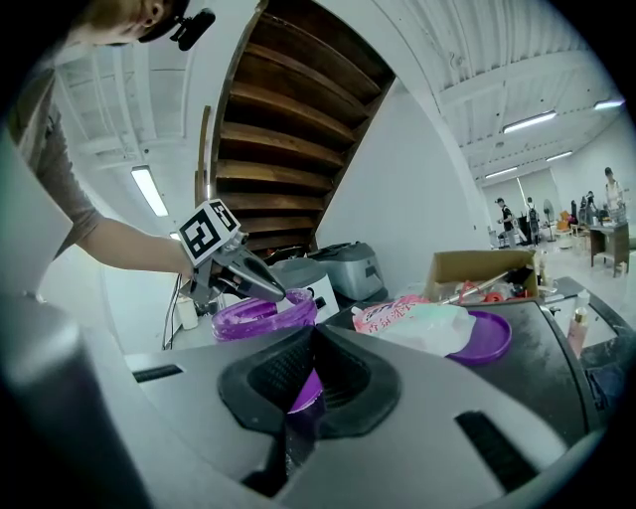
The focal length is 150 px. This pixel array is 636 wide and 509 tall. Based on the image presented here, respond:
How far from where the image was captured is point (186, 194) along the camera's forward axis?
1875 millimetres

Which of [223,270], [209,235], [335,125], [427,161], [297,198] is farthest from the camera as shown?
[297,198]

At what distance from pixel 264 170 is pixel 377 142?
1.046m

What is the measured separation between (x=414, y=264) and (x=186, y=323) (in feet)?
15.885

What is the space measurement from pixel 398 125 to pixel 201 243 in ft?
5.283

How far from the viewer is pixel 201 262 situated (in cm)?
17.2

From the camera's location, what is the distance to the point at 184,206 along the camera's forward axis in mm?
2166

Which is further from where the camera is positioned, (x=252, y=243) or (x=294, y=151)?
(x=252, y=243)

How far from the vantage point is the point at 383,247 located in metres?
1.333

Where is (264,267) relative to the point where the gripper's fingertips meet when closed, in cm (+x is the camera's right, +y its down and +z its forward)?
(-9.5, -2.4, 16.2)

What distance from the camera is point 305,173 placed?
54.12 inches

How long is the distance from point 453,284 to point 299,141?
1.489 m

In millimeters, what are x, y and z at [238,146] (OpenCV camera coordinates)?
(-563, -733, 835)

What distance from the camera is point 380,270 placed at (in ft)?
4.054

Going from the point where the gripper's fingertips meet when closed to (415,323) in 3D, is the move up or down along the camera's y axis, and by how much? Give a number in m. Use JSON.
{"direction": "down", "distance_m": 0.063}

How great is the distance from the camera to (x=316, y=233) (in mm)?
1971

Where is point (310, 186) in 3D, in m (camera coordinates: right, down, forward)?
(-0.088, -0.660, 1.423)

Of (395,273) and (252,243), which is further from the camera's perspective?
(252,243)

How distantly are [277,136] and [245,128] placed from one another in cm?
24.8

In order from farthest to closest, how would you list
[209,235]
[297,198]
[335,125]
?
1. [297,198]
2. [335,125]
3. [209,235]

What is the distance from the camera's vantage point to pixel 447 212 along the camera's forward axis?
0.914 metres

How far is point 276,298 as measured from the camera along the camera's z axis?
0.240 metres

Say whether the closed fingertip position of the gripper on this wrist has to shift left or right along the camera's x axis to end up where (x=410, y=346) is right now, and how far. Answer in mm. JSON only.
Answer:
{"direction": "right", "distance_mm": 146}

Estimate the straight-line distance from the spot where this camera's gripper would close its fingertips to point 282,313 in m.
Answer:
0.081

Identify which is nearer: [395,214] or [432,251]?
[432,251]

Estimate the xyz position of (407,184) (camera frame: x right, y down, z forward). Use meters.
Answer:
(0.734, -0.564, 1.074)

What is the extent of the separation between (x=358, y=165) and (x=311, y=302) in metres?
1.528
